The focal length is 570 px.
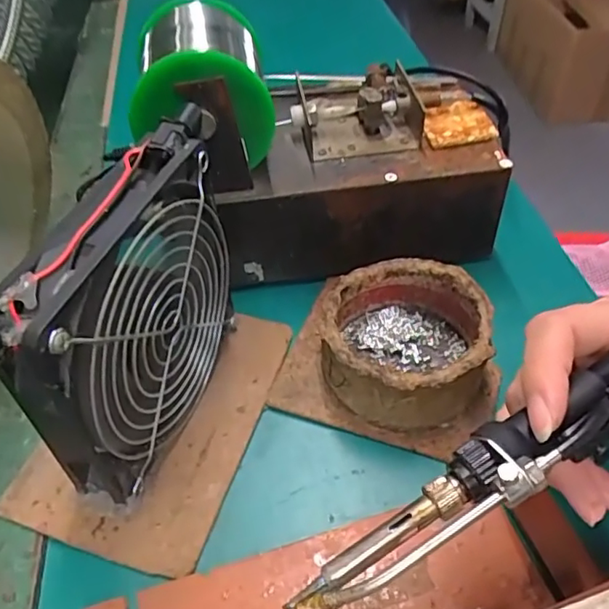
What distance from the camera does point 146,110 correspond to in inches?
10.52

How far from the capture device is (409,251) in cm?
34.2

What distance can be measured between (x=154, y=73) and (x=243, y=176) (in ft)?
0.23

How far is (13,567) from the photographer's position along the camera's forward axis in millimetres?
242

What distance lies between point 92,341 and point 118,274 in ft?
0.08

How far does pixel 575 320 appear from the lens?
0.20m

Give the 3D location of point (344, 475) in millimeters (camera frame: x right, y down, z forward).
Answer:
(19, 80, 265)

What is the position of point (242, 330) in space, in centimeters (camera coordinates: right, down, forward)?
(-3.6, 1.5, 32.7)

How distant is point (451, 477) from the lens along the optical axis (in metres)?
0.19

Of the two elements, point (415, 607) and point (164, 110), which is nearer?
point (415, 607)

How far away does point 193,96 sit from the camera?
261 millimetres

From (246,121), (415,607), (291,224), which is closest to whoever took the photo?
(415,607)

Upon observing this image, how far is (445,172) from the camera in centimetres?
30.9

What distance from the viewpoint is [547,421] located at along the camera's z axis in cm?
17.9

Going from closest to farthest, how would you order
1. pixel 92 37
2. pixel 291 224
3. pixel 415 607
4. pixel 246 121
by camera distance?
pixel 415 607 < pixel 246 121 < pixel 291 224 < pixel 92 37

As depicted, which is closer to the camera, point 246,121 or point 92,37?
point 246,121

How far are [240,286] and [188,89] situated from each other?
127mm

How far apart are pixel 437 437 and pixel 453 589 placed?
0.227 feet

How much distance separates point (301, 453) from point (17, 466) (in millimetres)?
139

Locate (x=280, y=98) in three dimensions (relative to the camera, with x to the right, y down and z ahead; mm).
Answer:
(-16, -135, 371)

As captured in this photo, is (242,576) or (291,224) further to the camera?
(291,224)

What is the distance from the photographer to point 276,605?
223 millimetres
